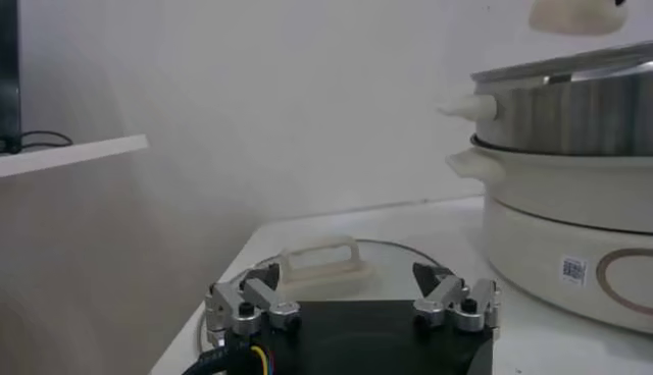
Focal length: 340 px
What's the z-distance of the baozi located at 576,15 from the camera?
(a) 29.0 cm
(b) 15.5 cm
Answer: a
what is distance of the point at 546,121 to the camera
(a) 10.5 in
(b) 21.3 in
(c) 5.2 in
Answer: a
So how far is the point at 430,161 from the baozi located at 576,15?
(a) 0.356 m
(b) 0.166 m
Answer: a
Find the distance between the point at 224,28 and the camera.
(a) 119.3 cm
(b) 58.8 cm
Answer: b
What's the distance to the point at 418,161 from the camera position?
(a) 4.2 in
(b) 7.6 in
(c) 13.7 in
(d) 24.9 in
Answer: d
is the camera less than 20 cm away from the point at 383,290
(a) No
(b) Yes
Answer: a
